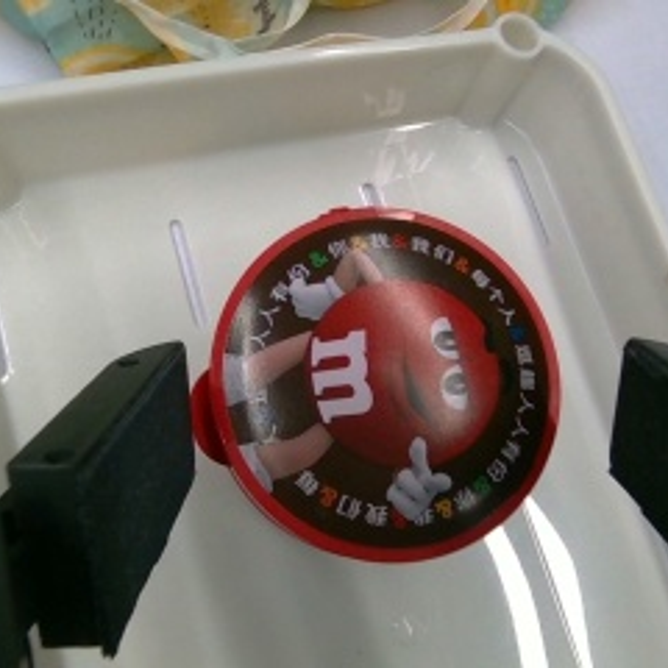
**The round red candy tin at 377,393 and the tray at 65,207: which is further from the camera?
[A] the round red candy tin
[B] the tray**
B

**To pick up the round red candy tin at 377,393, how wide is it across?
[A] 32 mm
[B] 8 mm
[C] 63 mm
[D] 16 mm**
C

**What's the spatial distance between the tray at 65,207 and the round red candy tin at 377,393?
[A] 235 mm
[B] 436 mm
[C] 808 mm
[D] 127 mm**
D

